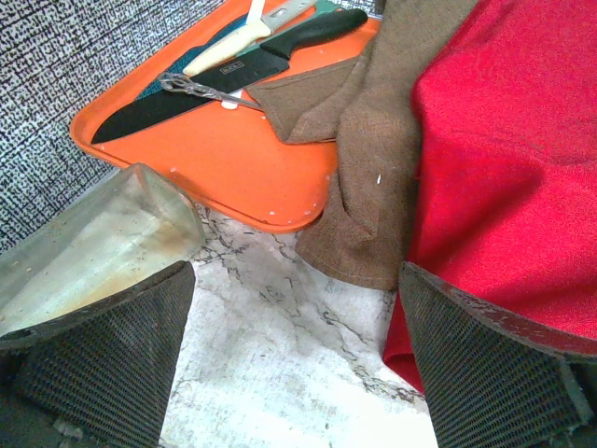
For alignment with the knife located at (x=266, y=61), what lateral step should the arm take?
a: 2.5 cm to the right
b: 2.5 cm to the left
b

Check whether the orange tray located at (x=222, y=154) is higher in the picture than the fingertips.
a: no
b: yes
b

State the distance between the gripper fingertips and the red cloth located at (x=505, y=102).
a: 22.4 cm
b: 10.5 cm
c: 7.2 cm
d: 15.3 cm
a

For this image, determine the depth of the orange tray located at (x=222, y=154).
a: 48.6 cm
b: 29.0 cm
b

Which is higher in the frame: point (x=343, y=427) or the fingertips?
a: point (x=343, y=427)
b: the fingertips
b

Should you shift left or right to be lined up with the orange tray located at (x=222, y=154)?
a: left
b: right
a

